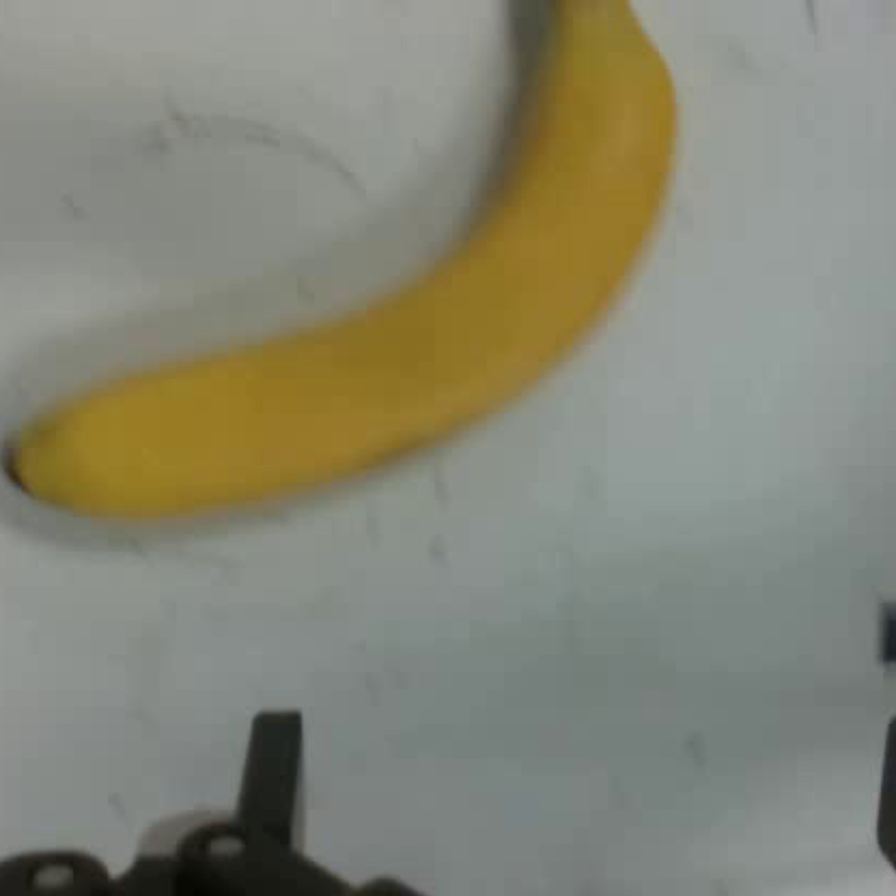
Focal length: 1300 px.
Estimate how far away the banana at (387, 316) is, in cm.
31.4
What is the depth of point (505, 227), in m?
0.315
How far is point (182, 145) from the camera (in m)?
0.320
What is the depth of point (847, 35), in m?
0.347
